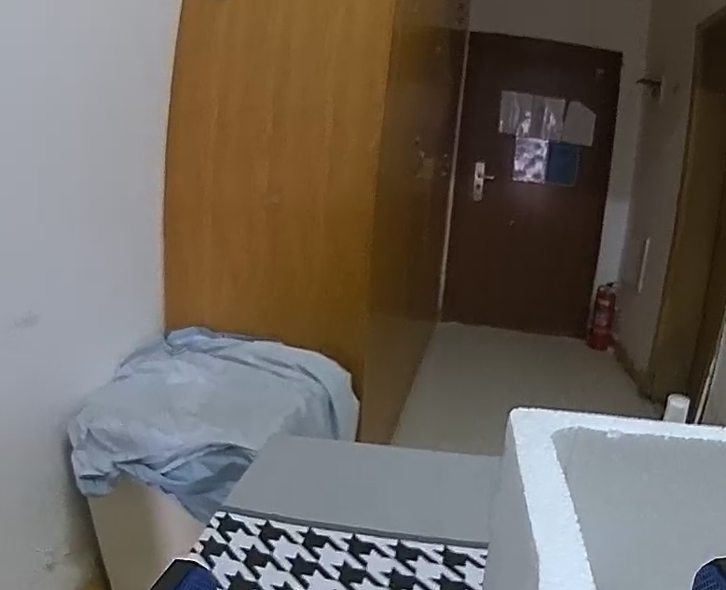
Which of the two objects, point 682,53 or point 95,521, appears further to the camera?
point 682,53

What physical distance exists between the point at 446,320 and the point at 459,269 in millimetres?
370

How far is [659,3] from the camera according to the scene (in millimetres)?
3109

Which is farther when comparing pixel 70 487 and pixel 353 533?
pixel 70 487

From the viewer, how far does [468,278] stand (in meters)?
3.92

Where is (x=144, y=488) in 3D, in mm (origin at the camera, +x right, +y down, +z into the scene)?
(-455, 371, 1062)

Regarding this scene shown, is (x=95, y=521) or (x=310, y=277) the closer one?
(x=95, y=521)

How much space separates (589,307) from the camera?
377.0 centimetres

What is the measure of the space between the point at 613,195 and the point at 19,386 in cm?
361.8

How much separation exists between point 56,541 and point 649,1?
4.30 metres

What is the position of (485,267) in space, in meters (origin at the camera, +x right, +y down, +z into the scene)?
(0.828, -0.199, 3.877)

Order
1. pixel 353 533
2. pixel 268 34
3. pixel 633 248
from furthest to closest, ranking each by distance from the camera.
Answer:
pixel 633 248, pixel 268 34, pixel 353 533

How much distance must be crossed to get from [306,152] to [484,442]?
4.541 ft

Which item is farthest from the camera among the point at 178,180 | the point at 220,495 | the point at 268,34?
the point at 178,180

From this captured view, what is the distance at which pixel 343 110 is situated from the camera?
137.0cm

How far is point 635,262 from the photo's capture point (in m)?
3.29

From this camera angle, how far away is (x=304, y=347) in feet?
4.98

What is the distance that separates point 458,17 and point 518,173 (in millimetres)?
1228

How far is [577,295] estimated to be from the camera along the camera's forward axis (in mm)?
3776

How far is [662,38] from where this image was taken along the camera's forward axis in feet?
9.89

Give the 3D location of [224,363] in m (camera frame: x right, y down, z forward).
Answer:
(-0.350, 0.163, 1.405)

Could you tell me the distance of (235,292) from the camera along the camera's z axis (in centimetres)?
152.4

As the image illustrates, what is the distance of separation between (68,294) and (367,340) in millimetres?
764
